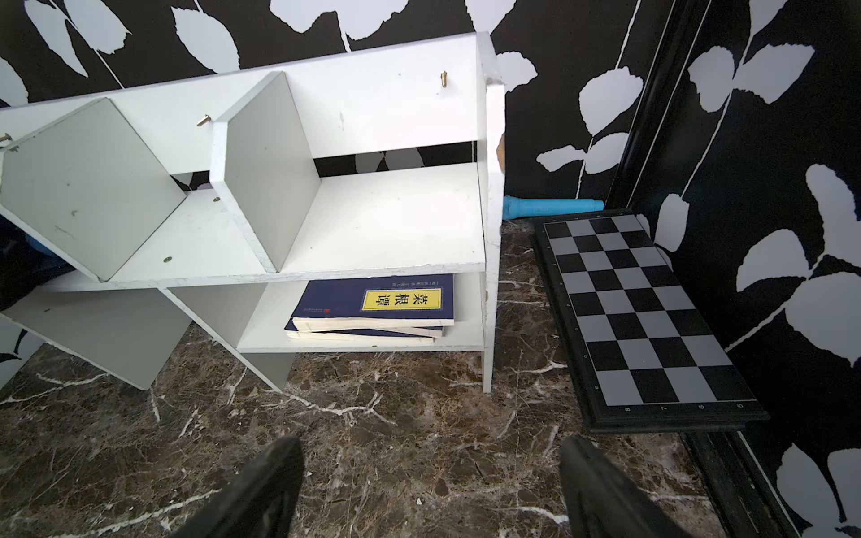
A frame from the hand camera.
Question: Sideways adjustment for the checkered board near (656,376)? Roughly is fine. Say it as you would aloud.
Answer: Right by twenty-eight centimetres

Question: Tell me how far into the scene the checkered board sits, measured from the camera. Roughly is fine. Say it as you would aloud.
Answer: Thirty-seven centimetres

